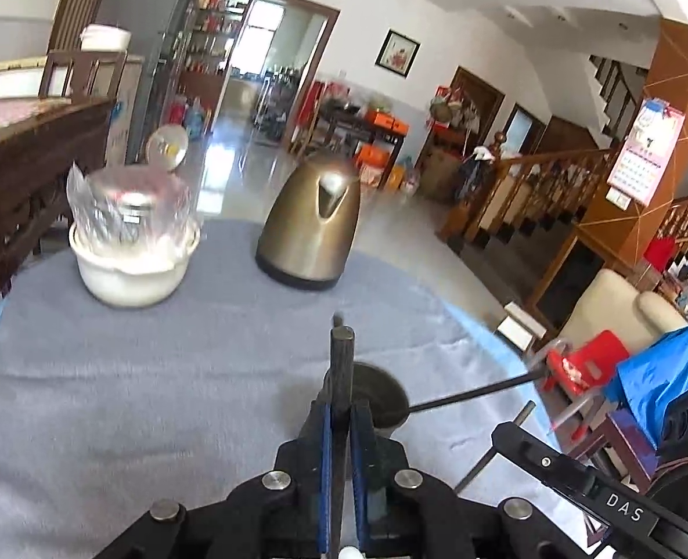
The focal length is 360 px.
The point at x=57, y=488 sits 183 mm from the camera.
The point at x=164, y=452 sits 263 mm from the camera.
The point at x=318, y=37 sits 3594 mm from the camera.
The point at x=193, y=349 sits 384 mm from the camera.
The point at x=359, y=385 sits 310 mm from the camera.
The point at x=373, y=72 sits 3948 mm from the camera.
